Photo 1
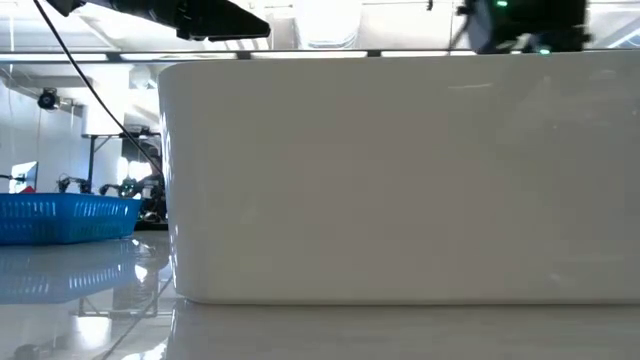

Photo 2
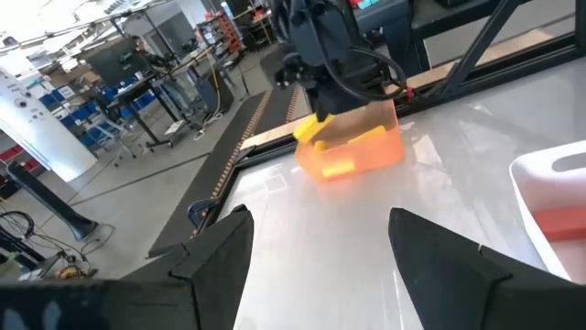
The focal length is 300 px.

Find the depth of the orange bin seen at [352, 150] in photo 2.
about 0.49m
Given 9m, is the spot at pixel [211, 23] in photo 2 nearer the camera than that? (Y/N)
Y
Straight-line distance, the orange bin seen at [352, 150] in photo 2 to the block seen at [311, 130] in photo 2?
about 0.09m
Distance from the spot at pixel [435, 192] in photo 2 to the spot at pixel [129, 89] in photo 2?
about 4.20m
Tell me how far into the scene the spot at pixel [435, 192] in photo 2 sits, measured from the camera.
about 0.41m
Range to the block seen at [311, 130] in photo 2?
about 0.53m
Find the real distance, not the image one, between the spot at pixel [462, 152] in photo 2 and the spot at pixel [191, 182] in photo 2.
about 2.75m
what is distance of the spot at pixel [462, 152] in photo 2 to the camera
about 0.44m
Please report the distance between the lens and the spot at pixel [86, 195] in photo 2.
about 4.12m
